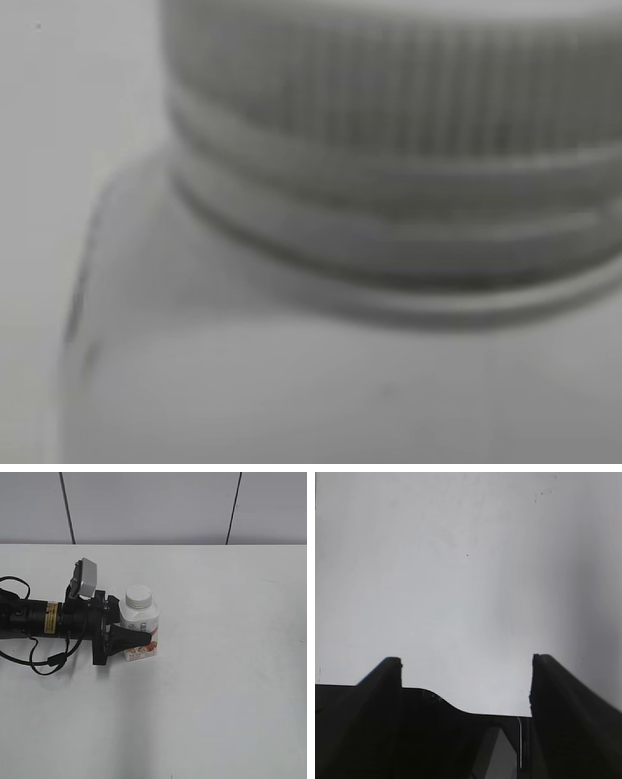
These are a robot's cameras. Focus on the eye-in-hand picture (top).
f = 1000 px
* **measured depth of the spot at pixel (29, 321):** 22.3 cm
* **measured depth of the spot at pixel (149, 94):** 31.0 cm
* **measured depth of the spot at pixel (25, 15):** 35.4 cm
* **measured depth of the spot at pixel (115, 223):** 25.3 cm
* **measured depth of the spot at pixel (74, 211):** 25.8 cm
